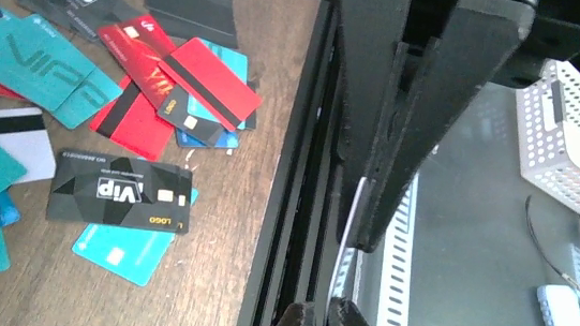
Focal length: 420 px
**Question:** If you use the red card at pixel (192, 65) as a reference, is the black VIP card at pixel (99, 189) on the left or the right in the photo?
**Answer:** Left.

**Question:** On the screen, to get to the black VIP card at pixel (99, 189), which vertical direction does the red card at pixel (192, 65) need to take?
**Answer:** Down.

